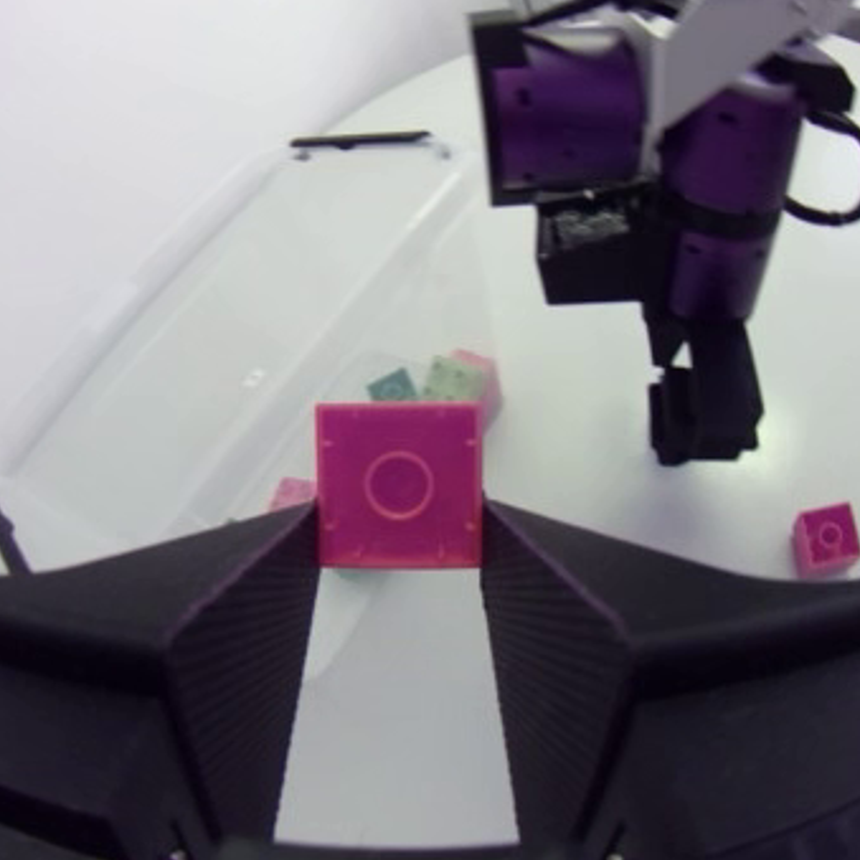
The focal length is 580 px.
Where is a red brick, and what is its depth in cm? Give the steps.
Position in the image: (399, 485)
Endpoints: (315, 485), (480, 485)
Size in pixels = 480 - 315 = 165 px
Physical size ≈ 3.0 cm
Depth = focal length * physical size / size in pixels = 580 * 3.0 / 165 = 10.5 cm
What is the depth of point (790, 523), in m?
0.251
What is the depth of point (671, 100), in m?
0.144
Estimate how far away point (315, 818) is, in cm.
23.7
